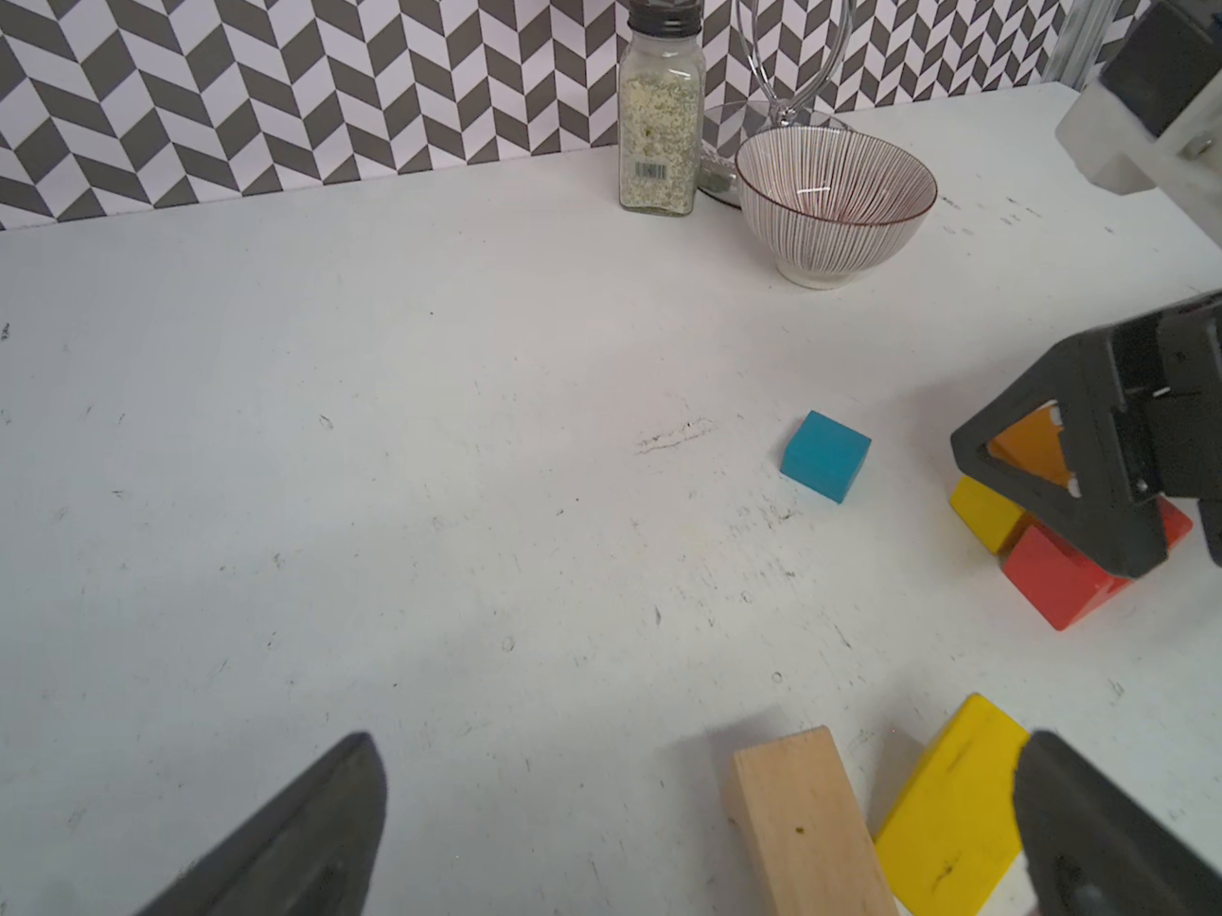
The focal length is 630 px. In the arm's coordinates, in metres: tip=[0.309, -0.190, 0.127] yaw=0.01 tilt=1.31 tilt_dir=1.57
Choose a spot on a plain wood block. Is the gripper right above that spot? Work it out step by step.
Plain wood block: pixel (800, 822)
Where the gripper would land: below the image
Error right in the image ≈ 0.034 m
Error up in the image ≈ 0.020 m
Image right, in the arm's axes = (cos(yaw), sin(yaw)) = (cos(0.01), sin(0.01)) = (1.000, 0.010)
Image up, in the arm's axes = (-sin(yaw), cos(yaw)) = (-0.010, 1.000)
Move = error right × image right + error up × image up = 0.034 × (1.000, 0.010) + 0.020 × (-0.010, 1.000) = (0.034, 0.020) m
Goal = tip + move = (0.309, -0.190) + (0.034, 0.020) = (0.343, -0.170) m
Length of the move = √(0.034² + 0.020²) = 0.039 m
Lined up (within 0.02 m)? 0.039 ≥ 0.02, so no
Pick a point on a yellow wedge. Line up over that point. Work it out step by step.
Yellow wedge: pixel (947, 803)
Where the gripper would land: below the image
Error right in the image ≈ 0.077 m
Error up in the image ≈ 0.026 m
Image right, in the arm's axes = (cos(yaw), sin(yaw)) = (cos(0.01), sin(0.01)) = (1.000, 0.010)
Image up, in the arm's axes = (-sin(yaw), cos(yaw)) = (-0.010, 1.000)
Move = error right × image right + error up × image up = 0.077 × (1.000, 0.010) + 0.026 × (-0.010, 1.000) = (0.077, 0.027) m
Goal = tip + move = (0.309, -0.190) + (0.077, 0.027) = (0.386, -0.163) m
Length of the move = √(0.077² + 0.027²) = 0.082 m
Lined up to begin with (within 0.02 m)? 0.082 ≥ 0.02, so no
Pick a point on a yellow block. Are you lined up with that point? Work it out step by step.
Yellow block: pixel (982, 512)
Where the gripper would land: below the image
Error right in the image ≈ 0.128 m
Error up in the image ≈ 0.131 m
Image right, in the arm's axes = (cos(yaw), sin(yaw)) = (cos(0.01), sin(0.01)) = (1.000, 0.010)
Image up, in the arm's axes = (-sin(yaw), cos(yaw)) = (-0.010, 1.000)
Move = error right × image right + error up × image up = 0.128 × (1.000, 0.010) + 0.131 × (-0.010, 1.000) = (0.127, 0.132) m
Goal = tip + move = (0.309, -0.190) + (0.127, 0.132) = (0.436, -0.058) m
Length of the move = √(0.127² + 0.132²) = 0.183 m
Lined up (within 0.02 m)? 0.183 ≥ 0.02, so no
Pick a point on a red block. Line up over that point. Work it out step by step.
Red block: pixel (1055, 576)
Where the gripper would land: below the image
Error right in the image ≈ 0.143 m
Error up in the image ≈ 0.101 m
Image right, in the arm's axes = (cos(yaw), sin(yaw)) = (cos(0.01), sin(0.01)) = (1.000, 0.010)
Image up, in the arm's axes = (-sin(yaw), cos(yaw)) = (-0.010, 1.000)
Move = error right × image right + error up × image up = 0.143 × (1.000, 0.010) + 0.101 × (-0.010, 1.000) = (0.142, 0.102) m
Goal = tip + move = (0.309, -0.190) + (0.142, 0.102) = (0.451, -0.088) m
Length of the move = √(0.142² + 0.102²) = 0.175 m
Lined up to begin with (within 0.02 m)? 0.175 ≥ 0.02, so no
